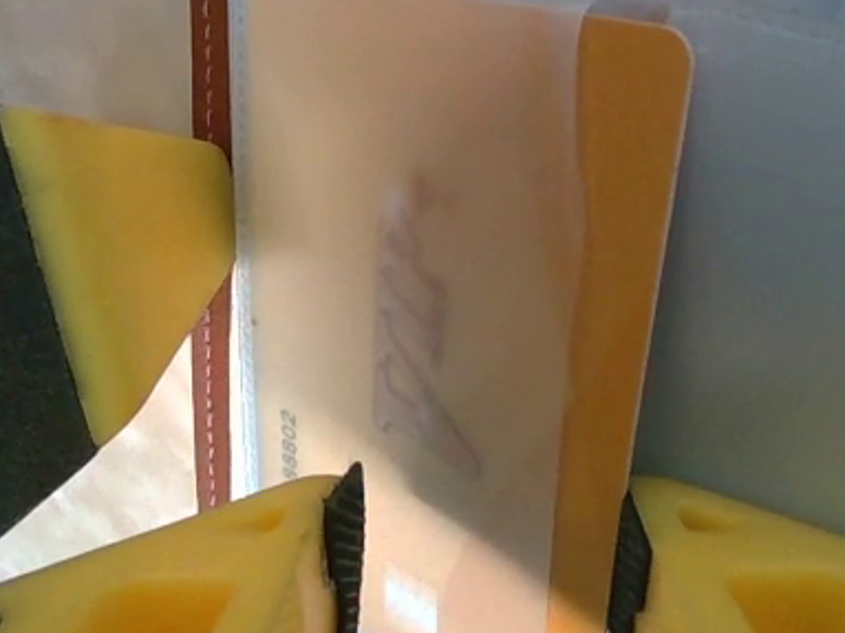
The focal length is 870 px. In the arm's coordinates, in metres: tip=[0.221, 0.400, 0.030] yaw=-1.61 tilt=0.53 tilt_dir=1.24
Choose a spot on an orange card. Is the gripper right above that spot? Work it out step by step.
Orange card: at (634, 226)
Where the gripper would land: (492, 504)
Gap right in the image ≈ 0.014 m
Gap up in the image ≈ 0.035 m
Image right, in the arm's axes = (cos(yaw), sin(yaw)) = (cos(-1.61), sin(-1.61)) = (-0.039, -0.999)
Image up, in the arm's axes = (-sin(yaw), cos(yaw)) = (0.999, -0.039)
Move = gap right * image right + gap up * image up = 0.014 * (-0.039, -0.999) + 0.035 * (0.999, -0.039) = (0.034, -0.015) m
New position = tip + move = (0.221, 0.400) + (0.034, -0.015) = (0.255, 0.385) m
Distance to move = sqrt(0.034^2 + (-0.015)^2) = 0.037 m
Lined up (within 0.02 m)? 0.037 >= 0.02, so no
